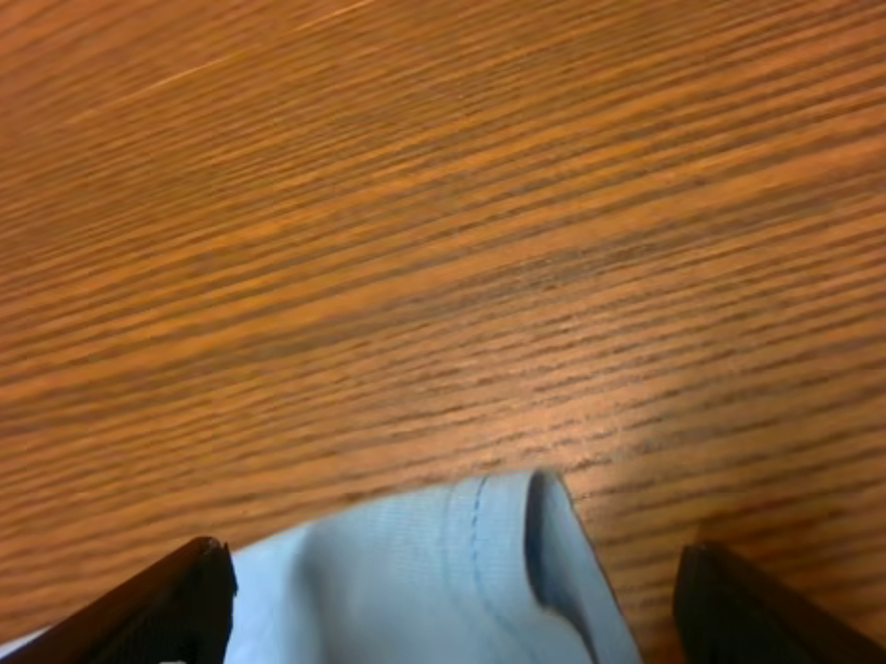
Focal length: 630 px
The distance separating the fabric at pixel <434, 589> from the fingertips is 2.2 centimetres.
